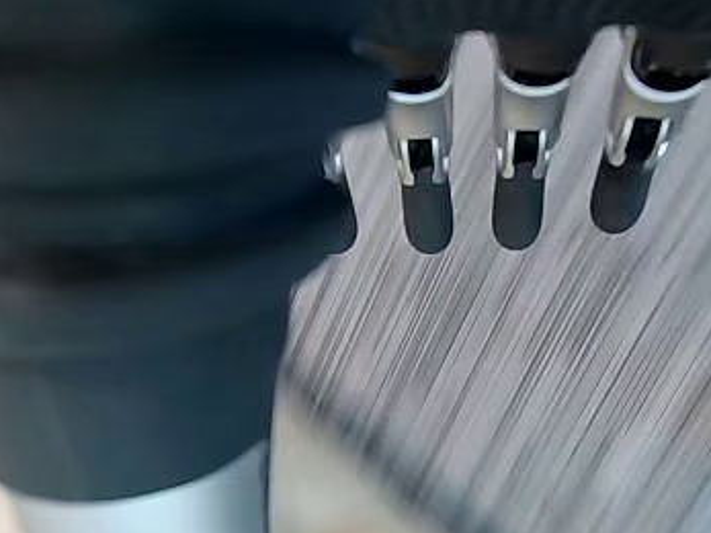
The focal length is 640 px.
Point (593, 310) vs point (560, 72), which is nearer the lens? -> For point (593, 310) versus point (560, 72), closer to the camera is point (560, 72).
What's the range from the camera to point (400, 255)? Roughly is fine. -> Point (400, 255) has a depth from the camera of 34 in.
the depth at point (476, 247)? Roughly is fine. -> Point (476, 247) has a depth from the camera of 31 in.
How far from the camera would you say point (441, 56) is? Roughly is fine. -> The estimated depth of point (441, 56) from the camera is 4 in.
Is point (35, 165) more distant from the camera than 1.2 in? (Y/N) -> Y
